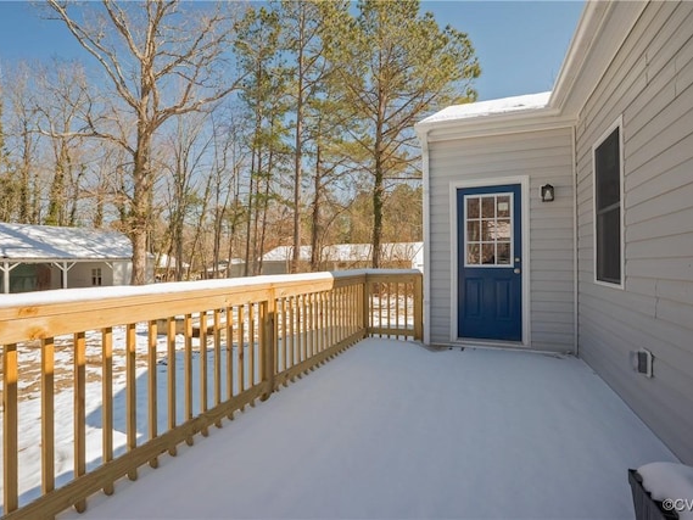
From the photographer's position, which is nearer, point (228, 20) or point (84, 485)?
point (84, 485)

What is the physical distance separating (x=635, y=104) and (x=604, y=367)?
6.90ft

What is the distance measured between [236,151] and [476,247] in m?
13.7

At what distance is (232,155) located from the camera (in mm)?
16371

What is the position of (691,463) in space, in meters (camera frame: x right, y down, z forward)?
(1.69, 1.00, 1.88)

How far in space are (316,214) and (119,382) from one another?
324 inches

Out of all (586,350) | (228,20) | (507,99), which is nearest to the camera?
(586,350)

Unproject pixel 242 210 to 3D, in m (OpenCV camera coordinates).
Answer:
(-4.20, -2.02, 15.72)

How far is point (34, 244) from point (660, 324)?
1611 centimetres

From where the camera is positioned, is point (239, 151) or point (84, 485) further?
point (239, 151)

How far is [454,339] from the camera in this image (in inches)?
182

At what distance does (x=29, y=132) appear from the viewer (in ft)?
28.5

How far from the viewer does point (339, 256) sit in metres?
17.6

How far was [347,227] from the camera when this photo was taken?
55.4ft

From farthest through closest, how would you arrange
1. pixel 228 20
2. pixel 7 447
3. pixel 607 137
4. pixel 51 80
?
pixel 51 80
pixel 228 20
pixel 607 137
pixel 7 447

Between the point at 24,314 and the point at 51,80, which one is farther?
the point at 51,80

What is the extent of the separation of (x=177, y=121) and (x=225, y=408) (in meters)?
16.2

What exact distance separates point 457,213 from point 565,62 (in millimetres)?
1888

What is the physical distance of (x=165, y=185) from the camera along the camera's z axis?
16.7 m

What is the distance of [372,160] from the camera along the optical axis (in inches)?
427

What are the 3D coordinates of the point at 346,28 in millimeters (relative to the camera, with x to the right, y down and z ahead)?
(6, -5632, 9409)

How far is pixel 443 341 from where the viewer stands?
466 cm

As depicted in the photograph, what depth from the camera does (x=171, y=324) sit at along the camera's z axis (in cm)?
210
